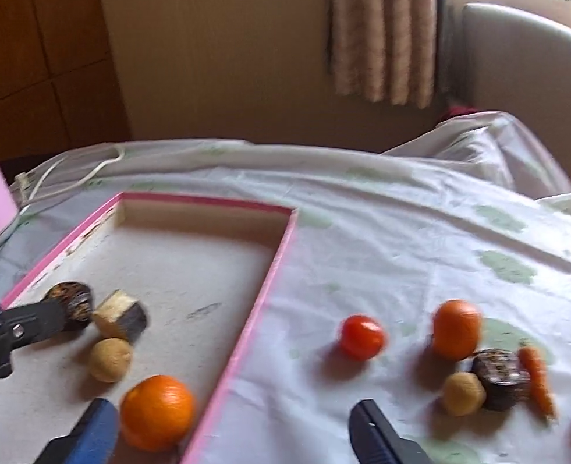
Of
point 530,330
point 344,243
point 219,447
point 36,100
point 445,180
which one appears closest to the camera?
point 219,447

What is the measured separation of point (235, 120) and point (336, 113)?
42.4cm

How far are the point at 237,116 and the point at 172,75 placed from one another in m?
0.365

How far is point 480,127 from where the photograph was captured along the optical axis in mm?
666

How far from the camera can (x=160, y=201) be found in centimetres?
33.6

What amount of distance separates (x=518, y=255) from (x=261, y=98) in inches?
47.70

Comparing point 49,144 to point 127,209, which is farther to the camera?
point 49,144

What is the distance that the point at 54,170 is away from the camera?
52.9 centimetres

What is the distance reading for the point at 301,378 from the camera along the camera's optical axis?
199 mm

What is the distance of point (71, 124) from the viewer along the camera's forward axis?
1304 mm

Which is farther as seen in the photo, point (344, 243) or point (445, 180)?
point (445, 180)

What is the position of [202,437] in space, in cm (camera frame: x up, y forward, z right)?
(-9.4, 14.2, -3.7)

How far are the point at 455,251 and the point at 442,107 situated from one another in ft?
2.966

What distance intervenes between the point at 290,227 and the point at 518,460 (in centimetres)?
23.1

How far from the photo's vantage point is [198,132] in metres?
1.536

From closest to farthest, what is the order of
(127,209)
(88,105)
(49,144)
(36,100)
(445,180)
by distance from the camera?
1. (127,209)
2. (445,180)
3. (36,100)
4. (49,144)
5. (88,105)

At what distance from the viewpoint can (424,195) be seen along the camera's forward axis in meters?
0.390

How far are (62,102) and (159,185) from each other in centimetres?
122.2

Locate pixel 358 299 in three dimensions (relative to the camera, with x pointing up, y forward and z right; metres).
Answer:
(-0.048, 0.258, 0.054)

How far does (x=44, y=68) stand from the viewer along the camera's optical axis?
109.5cm

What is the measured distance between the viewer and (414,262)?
0.968 ft

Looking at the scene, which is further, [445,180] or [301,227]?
[445,180]

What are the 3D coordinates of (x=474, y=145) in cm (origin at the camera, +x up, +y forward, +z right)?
(18.0, 60.5, 36.2)
